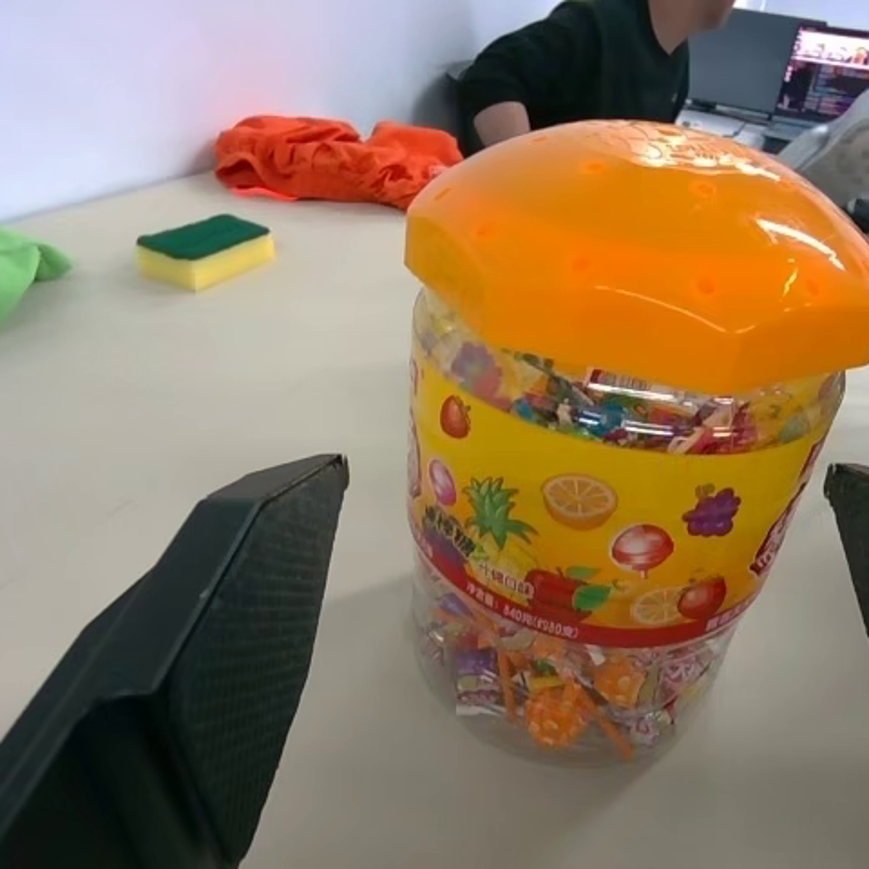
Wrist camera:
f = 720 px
1. Could a parallel gripper set to 80 millimetres close around the jar located at (645, 308)?
no
2. The jar located at (645, 308), length end to end, in millimetres?
193 millimetres
3. Which of these two is further from the camera: the domed orange lid located at (654, 252), the cola lollipop located at (641, 547)?
the cola lollipop
4. Tell me the distance from the viewpoint to the jar located at (645, 308). In millimetres, please.
144 millimetres
